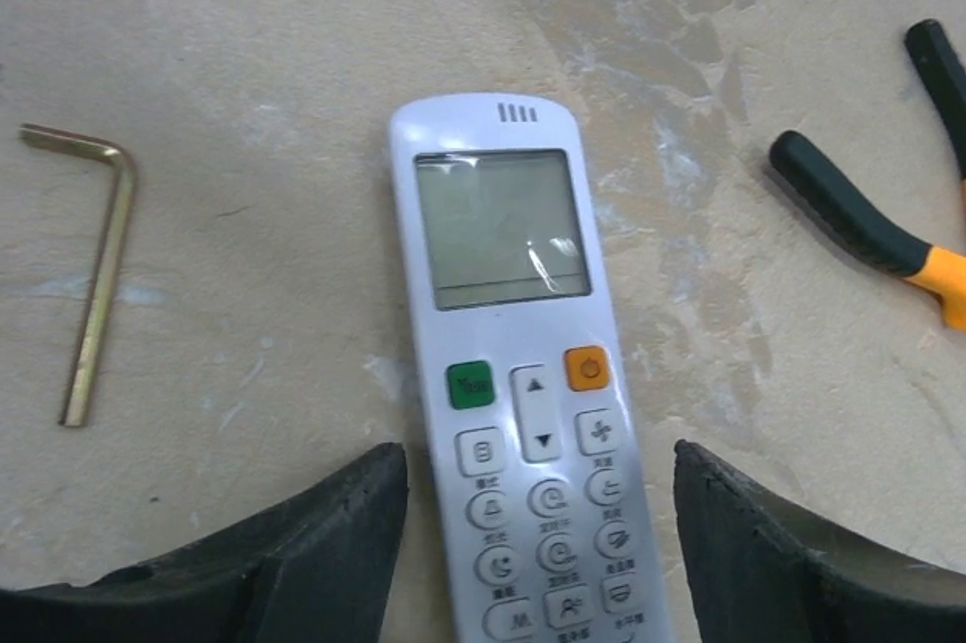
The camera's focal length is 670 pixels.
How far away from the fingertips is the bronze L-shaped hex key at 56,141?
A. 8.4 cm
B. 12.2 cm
B
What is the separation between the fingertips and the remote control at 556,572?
2.4 cm
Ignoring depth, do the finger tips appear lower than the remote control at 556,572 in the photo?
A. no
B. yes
A
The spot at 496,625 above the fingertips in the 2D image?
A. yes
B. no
B
